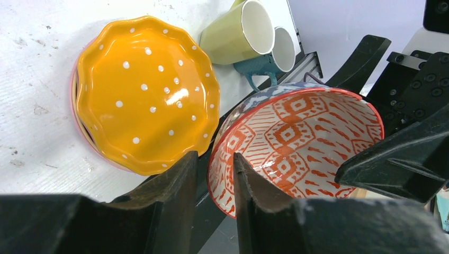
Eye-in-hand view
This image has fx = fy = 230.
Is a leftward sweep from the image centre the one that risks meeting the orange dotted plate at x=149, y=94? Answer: yes
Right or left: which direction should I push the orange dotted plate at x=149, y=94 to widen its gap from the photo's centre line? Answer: left
